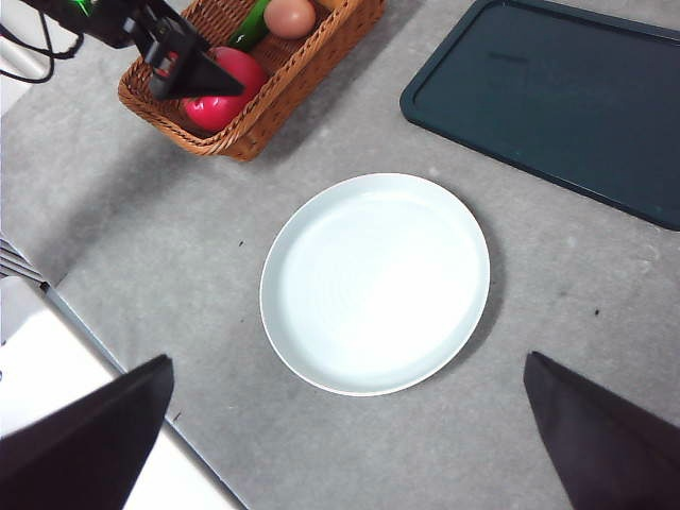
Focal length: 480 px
Q: Does this frame include the tomato?
A: yes
Q: Find a plate. Give the pixel, then the depth in centimeters.
A: (374, 282), 38 cm
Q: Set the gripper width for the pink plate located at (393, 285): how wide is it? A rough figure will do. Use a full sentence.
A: I'd need a view that shows the pink plate, and this one doesn't.
